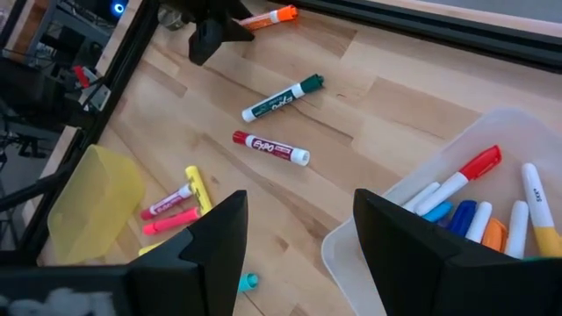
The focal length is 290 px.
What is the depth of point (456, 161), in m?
0.26
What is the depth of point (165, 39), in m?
0.58
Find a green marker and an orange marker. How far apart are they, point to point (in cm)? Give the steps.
Green marker: pixel (311, 84), depth ≈ 35.1 cm
Orange marker: pixel (256, 22), depth ≈ 43.3 cm
Offset across the image ≈ 13.7 cm
Depth offset = 43.3 − 35.1 = 8.2 cm
Distance = √(offset across the image² + depth offset²) = √(13.7² + 8.2²) = 16.0 cm
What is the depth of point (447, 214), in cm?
25.4
